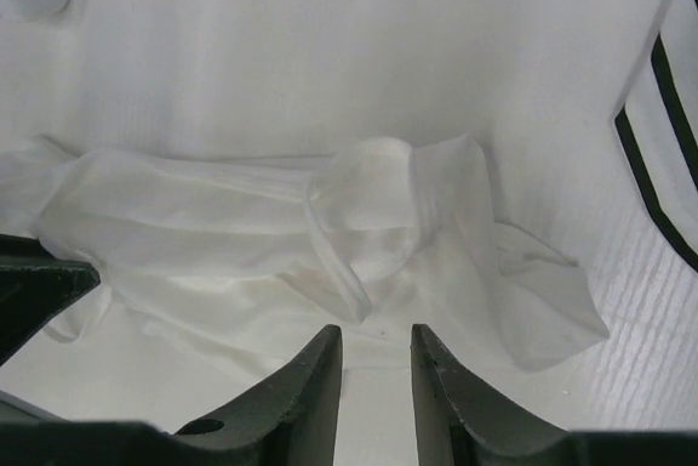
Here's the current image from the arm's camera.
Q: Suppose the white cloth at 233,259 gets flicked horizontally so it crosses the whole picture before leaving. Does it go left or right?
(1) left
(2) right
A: 2
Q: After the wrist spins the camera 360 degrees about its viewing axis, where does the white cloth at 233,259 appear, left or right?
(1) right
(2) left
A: 2
